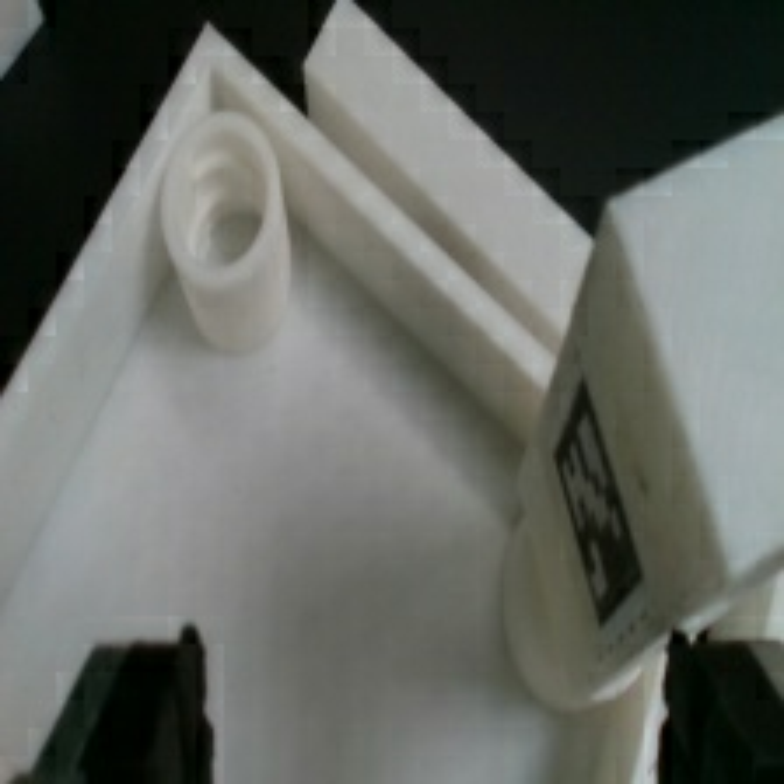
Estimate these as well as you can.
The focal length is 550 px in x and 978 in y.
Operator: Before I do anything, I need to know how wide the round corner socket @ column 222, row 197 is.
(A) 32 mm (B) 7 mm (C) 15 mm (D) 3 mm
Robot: (A) 32 mm
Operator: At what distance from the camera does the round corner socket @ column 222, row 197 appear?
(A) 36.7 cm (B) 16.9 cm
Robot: (B) 16.9 cm
